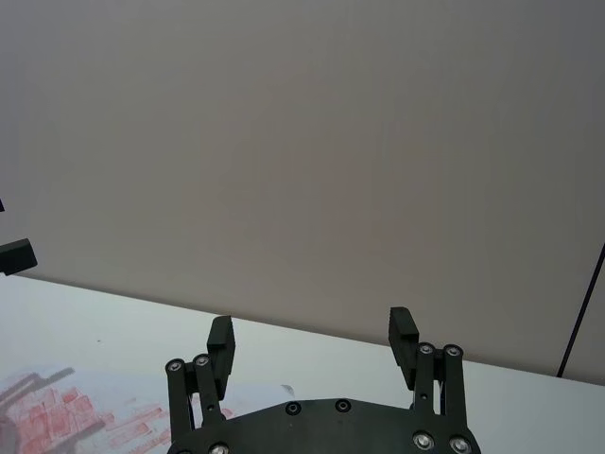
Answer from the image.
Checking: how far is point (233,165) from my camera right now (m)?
~0.417 metres

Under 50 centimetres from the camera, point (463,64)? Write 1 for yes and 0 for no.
1

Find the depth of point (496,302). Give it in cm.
~38.2 centimetres

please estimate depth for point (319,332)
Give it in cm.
~47.3 centimetres

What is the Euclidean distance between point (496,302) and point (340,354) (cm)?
~17.5 centimetres

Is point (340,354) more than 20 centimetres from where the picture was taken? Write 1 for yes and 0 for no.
1

